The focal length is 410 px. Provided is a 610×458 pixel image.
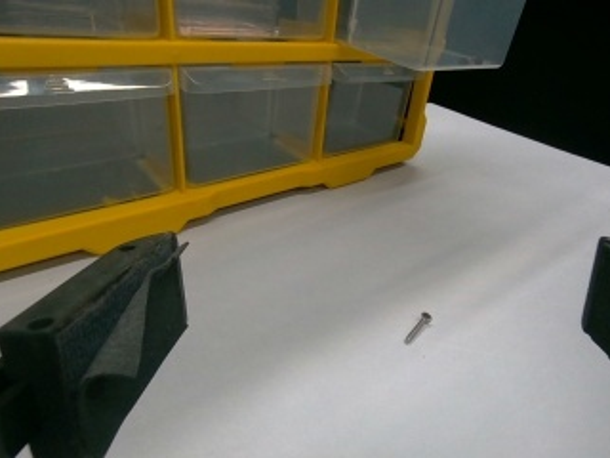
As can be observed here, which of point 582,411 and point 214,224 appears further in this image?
point 214,224

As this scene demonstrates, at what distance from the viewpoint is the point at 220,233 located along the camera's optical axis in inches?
11.62

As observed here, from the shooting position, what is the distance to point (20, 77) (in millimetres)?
203

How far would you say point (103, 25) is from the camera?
0.22 meters

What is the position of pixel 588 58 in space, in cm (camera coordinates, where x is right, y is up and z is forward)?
(38.5, 23.3, 52.7)

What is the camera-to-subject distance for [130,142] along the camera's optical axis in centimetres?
25.4

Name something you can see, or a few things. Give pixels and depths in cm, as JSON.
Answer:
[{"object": "small screw", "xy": [418, 325], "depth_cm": 23.2}, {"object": "pulled-out drawer", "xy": [433, 31], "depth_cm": 27.3}]

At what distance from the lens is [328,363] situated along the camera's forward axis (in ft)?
0.67

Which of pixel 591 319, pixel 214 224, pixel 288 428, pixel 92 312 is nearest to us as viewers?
pixel 92 312

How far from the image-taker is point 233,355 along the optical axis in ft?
0.67

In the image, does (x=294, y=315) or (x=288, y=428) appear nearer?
(x=288, y=428)

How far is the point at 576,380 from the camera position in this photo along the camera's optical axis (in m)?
0.21

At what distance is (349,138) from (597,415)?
10.75 inches

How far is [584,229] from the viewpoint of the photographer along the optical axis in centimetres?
35.4

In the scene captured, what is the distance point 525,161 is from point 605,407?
14.79 inches

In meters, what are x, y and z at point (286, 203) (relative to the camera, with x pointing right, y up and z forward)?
(-0.014, 0.021, 0.344)

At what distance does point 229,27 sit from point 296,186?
129mm
